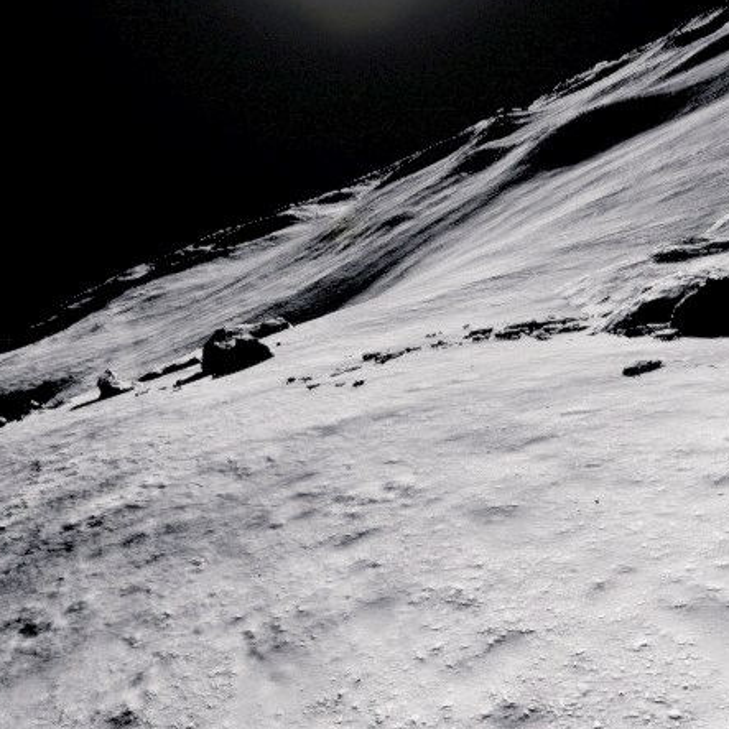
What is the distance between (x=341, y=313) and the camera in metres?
63.9

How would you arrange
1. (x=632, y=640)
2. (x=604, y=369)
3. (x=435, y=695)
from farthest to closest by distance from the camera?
(x=604, y=369) > (x=435, y=695) > (x=632, y=640)

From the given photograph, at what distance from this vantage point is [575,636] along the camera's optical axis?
6.00 meters

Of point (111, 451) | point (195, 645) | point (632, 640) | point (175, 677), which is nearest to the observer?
point (632, 640)

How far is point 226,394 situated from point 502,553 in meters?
24.3

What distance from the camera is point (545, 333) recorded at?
1055 inches

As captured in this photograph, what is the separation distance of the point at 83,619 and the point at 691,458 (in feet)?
39.8

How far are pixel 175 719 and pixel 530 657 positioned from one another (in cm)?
495

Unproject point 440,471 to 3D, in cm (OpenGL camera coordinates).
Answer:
(164, -232, -1179)

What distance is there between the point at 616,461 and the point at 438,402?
7741 millimetres

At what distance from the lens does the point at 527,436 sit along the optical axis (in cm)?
1203

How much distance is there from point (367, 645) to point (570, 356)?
45.9 feet

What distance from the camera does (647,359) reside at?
50.7 ft

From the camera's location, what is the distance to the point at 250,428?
20.5m

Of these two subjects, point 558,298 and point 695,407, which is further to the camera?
point 558,298

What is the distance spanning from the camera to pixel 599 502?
850 cm

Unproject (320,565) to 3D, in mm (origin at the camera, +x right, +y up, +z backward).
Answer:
(-826, -3621, -9760)

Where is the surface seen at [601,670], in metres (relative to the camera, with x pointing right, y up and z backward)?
(2.29, -2.96, -5.41)

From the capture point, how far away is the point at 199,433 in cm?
2213

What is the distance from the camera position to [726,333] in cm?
1786

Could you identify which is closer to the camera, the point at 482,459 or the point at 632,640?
the point at 632,640

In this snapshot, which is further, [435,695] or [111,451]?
[111,451]

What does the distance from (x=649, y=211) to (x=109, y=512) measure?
192 ft
